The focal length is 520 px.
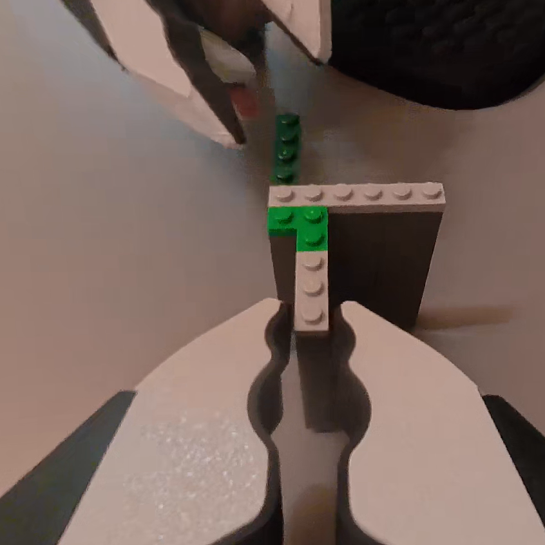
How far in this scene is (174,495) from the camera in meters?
0.07

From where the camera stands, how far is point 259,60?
1.030 ft

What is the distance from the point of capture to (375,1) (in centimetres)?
30.7

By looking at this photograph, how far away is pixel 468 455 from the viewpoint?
0.08m

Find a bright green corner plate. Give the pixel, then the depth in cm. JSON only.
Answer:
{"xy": [300, 224], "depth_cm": 14.2}

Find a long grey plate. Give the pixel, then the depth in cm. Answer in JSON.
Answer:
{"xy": [357, 194], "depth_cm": 14.7}

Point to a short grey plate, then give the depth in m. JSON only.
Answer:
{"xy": [312, 288], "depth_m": 0.125}

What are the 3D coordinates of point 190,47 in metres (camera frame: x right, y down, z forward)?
(-0.025, -0.071, 0.186)

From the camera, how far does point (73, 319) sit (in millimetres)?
211

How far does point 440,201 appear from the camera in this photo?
0.466 ft

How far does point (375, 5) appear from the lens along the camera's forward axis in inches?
11.97

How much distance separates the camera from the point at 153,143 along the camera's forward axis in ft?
0.91

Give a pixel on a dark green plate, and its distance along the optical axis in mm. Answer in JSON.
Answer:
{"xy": [286, 147], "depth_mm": 166}

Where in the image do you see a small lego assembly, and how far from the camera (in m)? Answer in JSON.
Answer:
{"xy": [373, 261], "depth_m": 0.160}
